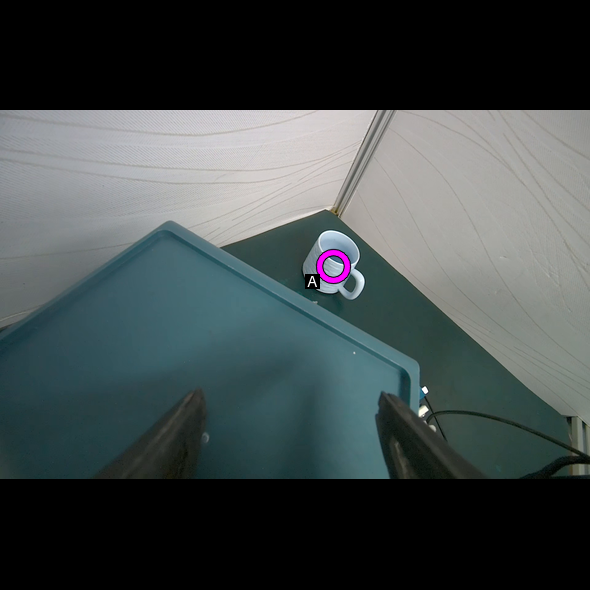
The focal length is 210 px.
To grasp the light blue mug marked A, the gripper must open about 0.12m.
